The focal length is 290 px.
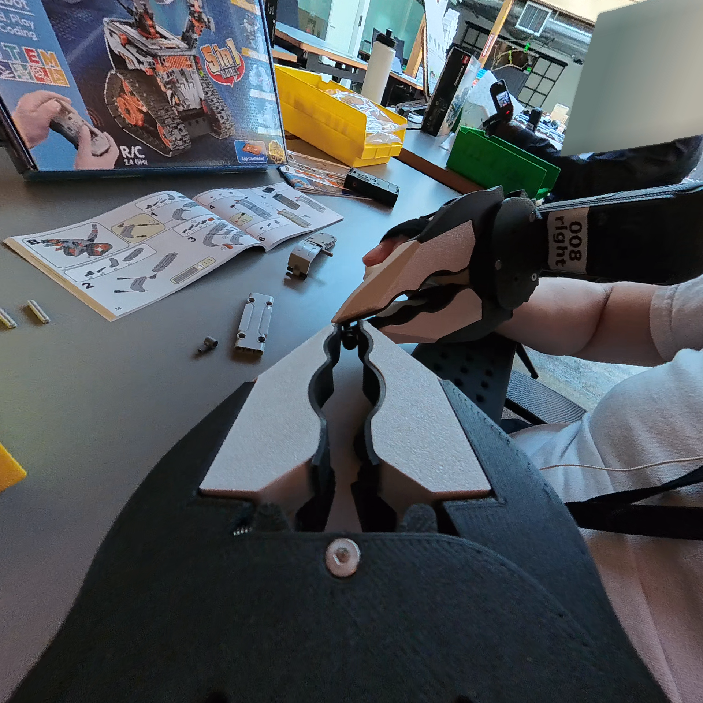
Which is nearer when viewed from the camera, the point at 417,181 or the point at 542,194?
the point at 417,181

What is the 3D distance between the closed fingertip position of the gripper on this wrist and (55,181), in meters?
0.394

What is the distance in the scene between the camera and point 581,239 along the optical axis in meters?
0.177

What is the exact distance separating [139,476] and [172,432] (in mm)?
29

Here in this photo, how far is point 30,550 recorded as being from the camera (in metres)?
0.136

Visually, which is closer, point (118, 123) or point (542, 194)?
point (118, 123)

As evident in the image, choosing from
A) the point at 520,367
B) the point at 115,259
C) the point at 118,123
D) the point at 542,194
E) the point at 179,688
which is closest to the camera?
the point at 179,688

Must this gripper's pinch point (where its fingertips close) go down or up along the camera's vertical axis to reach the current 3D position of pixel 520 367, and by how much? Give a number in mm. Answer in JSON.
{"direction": "down", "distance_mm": 101}

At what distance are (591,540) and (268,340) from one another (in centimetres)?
27.3

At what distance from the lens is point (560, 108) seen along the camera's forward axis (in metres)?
4.920

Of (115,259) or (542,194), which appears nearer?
(115,259)

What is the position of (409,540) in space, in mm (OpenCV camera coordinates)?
(10, 33, 52)

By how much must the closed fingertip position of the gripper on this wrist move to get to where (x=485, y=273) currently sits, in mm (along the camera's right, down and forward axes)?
(88, -37, 39)

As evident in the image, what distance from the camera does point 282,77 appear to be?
641mm

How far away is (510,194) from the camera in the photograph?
0.199 meters

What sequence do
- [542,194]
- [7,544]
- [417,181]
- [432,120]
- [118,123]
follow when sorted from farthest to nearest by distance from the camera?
[432,120], [542,194], [417,181], [118,123], [7,544]

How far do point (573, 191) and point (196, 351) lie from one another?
124.8cm

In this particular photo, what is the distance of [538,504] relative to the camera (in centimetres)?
6.1

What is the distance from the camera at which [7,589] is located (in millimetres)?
127

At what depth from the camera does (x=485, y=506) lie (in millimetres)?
61

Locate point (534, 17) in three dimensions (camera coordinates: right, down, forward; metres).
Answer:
(3.019, -5.526, 4.878)

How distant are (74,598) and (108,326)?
6.69 inches

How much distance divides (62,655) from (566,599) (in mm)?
78

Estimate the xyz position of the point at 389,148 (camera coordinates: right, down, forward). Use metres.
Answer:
(0.093, -0.496, 0.722)

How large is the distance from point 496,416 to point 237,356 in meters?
0.227

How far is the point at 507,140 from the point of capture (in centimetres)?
100.0

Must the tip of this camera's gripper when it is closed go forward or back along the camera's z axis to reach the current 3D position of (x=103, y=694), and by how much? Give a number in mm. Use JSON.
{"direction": "back", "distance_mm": 115}
